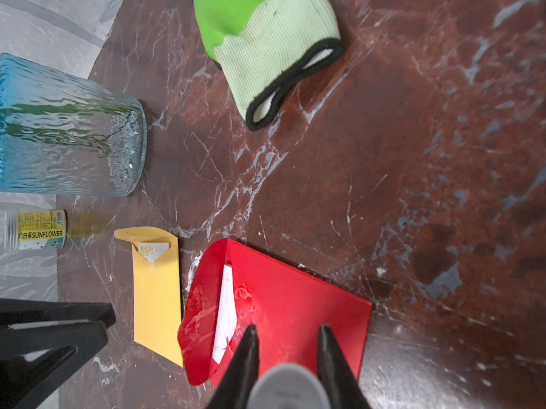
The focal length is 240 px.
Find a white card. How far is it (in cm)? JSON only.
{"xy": [226, 310], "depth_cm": 17.8}
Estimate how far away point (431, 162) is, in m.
0.105
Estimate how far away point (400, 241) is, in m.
0.111
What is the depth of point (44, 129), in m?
0.216
